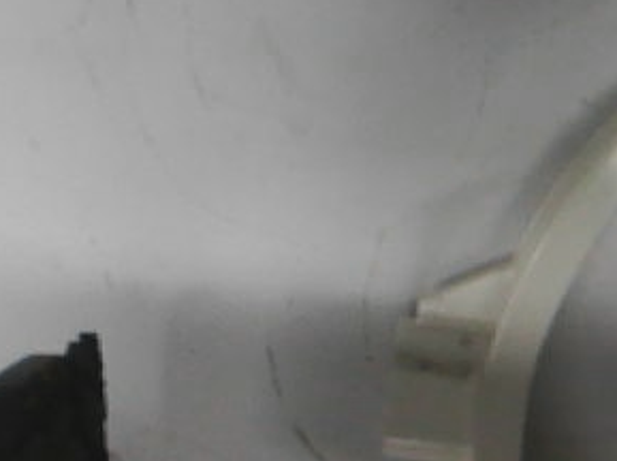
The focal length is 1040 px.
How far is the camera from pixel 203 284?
0.496 ft

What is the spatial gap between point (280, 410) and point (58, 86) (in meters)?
0.055

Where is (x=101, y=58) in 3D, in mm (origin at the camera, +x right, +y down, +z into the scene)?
(-28, -24, 149)

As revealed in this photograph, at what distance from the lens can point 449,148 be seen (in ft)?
0.469

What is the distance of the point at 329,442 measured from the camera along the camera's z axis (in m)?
0.152

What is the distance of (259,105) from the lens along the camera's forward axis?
14.6 centimetres

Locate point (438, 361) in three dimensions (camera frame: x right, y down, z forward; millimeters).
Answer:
(17, 17, 139)

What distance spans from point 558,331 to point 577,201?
2.2 centimetres

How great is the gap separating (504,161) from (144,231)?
0.051 metres

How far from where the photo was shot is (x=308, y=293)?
14.9 centimetres

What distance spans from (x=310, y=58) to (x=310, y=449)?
55mm

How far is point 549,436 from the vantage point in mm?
147

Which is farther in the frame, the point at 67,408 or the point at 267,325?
the point at 267,325

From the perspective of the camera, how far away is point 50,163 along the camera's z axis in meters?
0.152

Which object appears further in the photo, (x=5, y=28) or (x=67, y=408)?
(x=5, y=28)

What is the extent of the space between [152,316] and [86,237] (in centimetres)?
1.4

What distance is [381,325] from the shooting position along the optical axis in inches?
5.83

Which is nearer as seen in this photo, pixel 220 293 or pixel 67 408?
pixel 67 408

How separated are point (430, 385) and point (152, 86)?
0.184ft

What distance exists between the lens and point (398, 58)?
14.2 cm

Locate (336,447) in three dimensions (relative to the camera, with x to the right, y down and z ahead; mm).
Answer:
(4, 31, 152)
